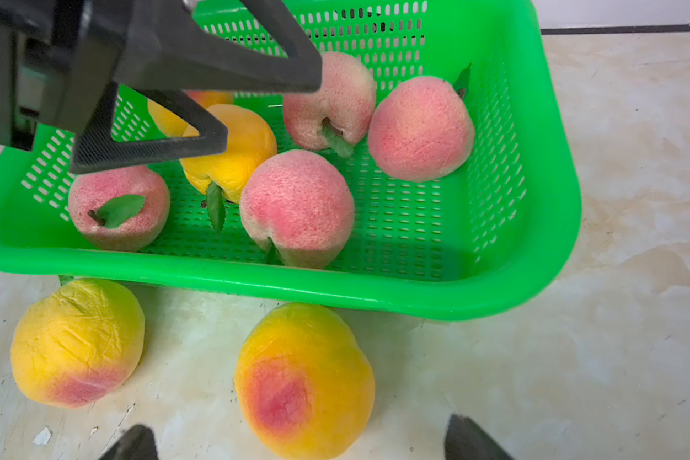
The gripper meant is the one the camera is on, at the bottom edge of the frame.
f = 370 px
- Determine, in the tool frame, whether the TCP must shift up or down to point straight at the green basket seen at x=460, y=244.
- Go down.
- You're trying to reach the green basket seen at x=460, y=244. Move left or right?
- I'd say right.
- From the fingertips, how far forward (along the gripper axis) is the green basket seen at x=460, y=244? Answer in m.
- I'd say 0.176 m.
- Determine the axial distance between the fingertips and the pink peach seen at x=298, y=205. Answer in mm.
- It's 155 mm.
